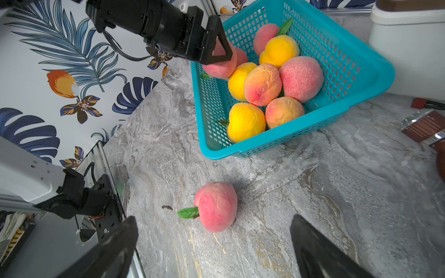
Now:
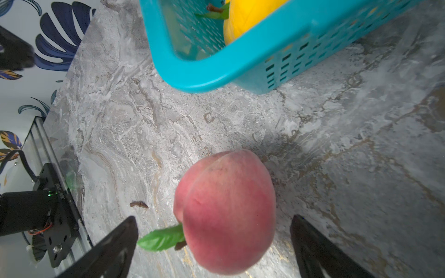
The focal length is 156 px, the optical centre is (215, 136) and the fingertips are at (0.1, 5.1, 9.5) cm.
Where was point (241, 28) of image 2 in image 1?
[232, 136]
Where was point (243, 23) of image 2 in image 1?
[234, 136]
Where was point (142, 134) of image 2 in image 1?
[175, 166]
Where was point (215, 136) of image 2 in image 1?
[217, 174]
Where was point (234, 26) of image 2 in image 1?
[231, 135]
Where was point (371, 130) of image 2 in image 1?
[282, 183]
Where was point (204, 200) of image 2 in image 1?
[208, 195]
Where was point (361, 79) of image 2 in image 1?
[282, 160]
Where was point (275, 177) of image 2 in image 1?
[242, 199]
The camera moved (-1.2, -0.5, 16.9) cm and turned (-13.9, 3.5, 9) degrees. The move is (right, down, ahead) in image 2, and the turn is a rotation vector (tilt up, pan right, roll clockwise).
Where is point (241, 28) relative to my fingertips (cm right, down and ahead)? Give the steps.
Match in image 1: (232, 136)
Lens distortion: small, but non-square pixels can throw off triangulation
Depth by eye: about 11.1 cm
Right of the camera: about 1.8 cm
Down from the camera: about -7.2 cm
Offset = (right, down, depth) - fingertips = (1.8, -7.2, 11.1) - (0.1, 5.1, 9.5) = (1.7, -12.3, 1.6) cm
Is that point where the fingertips would close? no
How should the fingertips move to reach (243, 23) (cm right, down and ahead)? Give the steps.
Match in image 1: (234, 136)
Lens distortion: small, but non-square pixels can throw off triangulation
Depth by eye: about 10.9 cm
Right of the camera: about 1.9 cm
Down from the camera: about -7.3 cm
Offset = (right, down, depth) - fingertips = (1.9, -7.3, 10.9) - (0.1, 5.1, 9.5) = (1.8, -12.4, 1.4) cm
Is that point where the fingertips would close? no
